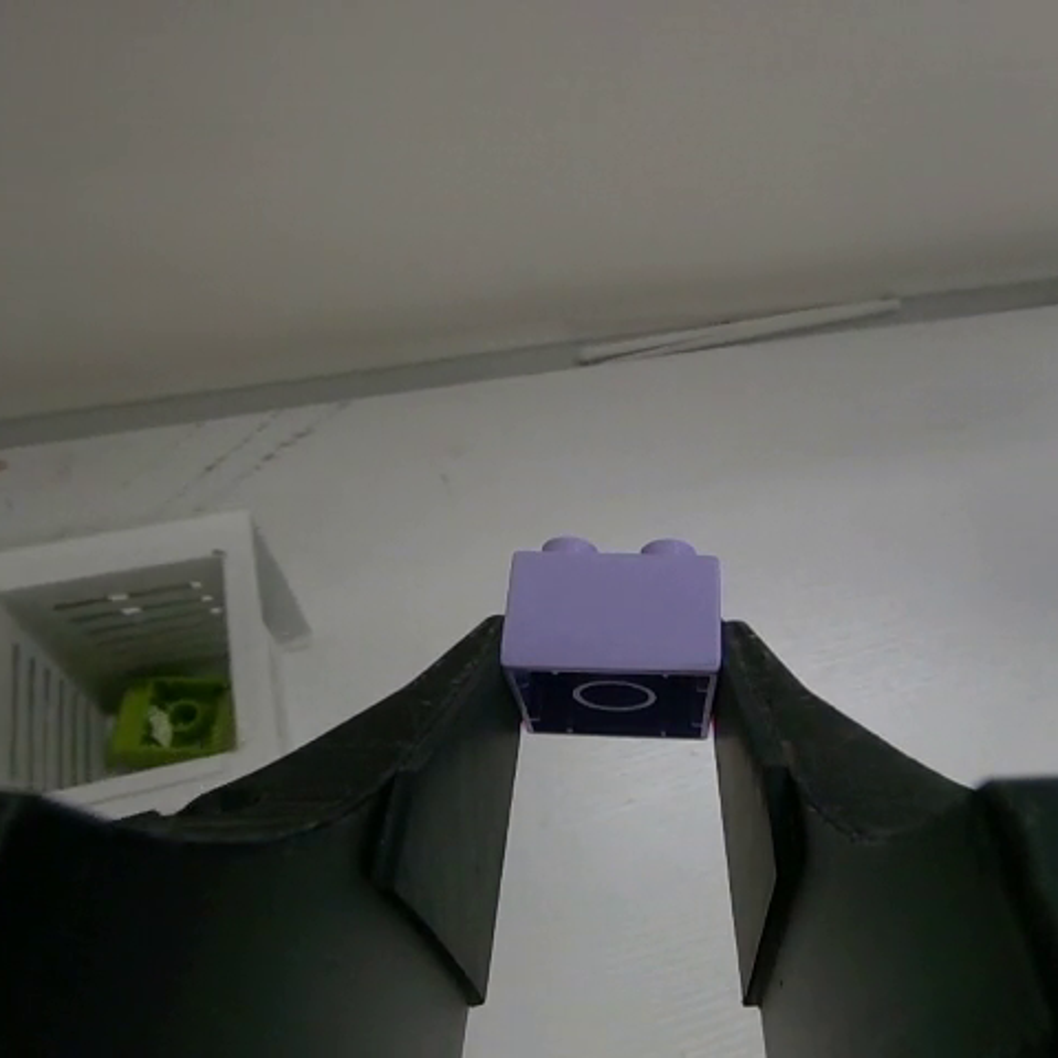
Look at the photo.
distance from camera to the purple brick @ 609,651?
122 millimetres
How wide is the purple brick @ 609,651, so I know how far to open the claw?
31 millimetres
